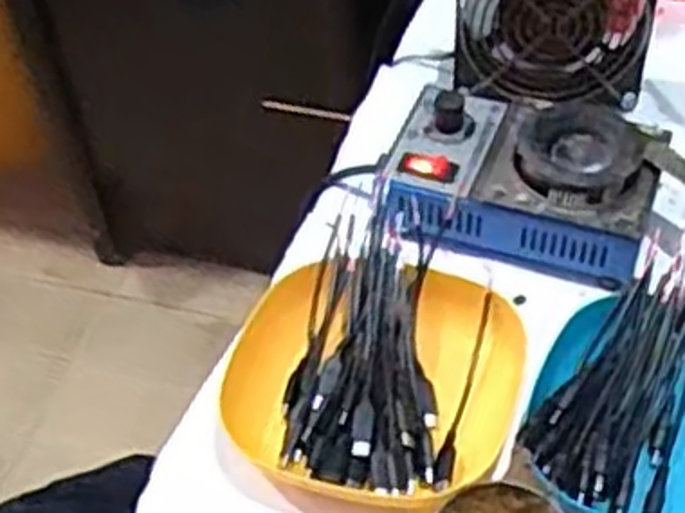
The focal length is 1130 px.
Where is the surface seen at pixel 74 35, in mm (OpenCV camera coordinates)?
(-255, -212, 1145)

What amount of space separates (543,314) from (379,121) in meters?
0.190

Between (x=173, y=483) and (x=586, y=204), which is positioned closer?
(x=173, y=483)

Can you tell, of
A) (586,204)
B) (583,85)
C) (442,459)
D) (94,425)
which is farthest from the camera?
(94,425)

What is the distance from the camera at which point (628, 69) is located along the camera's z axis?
70.4cm

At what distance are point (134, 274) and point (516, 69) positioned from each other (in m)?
0.707

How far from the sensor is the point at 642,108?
0.717 m

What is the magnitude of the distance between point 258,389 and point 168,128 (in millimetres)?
701

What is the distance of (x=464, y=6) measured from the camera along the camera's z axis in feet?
2.264

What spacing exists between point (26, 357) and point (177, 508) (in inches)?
28.98

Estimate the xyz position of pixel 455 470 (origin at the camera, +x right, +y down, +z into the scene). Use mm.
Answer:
(53, 101, 522)

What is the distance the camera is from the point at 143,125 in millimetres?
1213

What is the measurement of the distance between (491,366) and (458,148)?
0.462 feet

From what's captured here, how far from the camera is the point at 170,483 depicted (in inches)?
21.07

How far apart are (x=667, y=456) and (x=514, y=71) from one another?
0.924 ft

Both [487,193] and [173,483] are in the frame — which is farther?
[487,193]

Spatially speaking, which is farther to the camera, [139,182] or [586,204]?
[139,182]

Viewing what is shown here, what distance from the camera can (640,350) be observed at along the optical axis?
1.784 ft

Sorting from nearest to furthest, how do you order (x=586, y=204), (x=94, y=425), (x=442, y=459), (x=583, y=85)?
(x=442, y=459), (x=586, y=204), (x=583, y=85), (x=94, y=425)

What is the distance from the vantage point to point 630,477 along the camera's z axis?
0.510 m

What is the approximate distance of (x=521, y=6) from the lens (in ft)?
2.231

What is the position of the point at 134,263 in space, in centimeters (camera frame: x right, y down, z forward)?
(-23.5, 1.0, 132.6)

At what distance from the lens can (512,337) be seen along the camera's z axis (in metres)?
0.564
